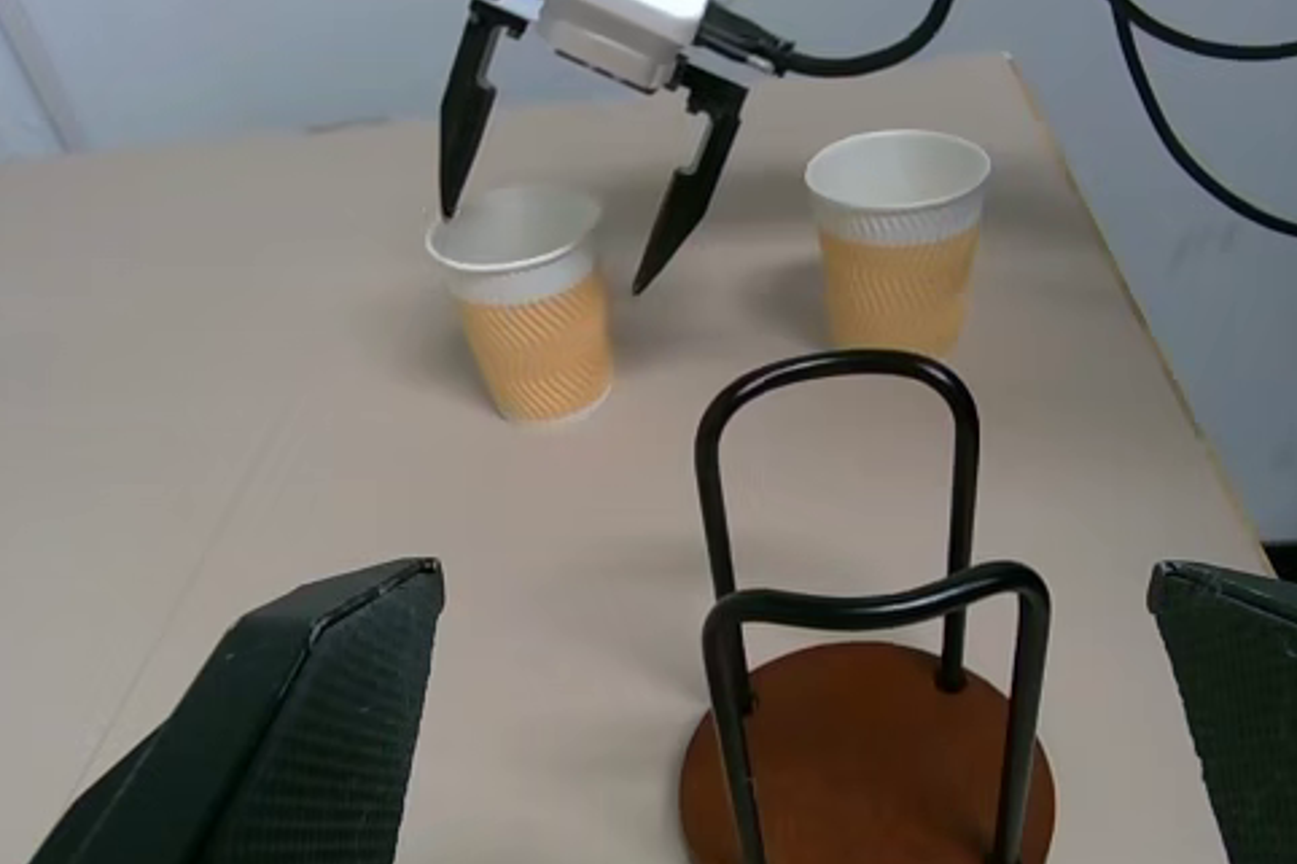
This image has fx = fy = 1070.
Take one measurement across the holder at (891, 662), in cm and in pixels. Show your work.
Real span ~ 6.4 cm
Opposite edges: (706, 662), (1045, 662)
Span in the image = 1045 - 706 = 339 px
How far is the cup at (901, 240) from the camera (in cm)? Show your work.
Real span ~ 6.1 cm
Opposite edges: (818, 231), (975, 248)
Span in the image = sqrt((975 - 818)**2 + (248 - 231)**2) = 158 px
Distance = focal length * real span / span in the image = 1070 * 6.1 / 158 = 41.3 cm
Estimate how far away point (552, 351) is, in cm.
42.2
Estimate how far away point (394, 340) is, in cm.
50.7
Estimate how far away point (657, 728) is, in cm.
31.8
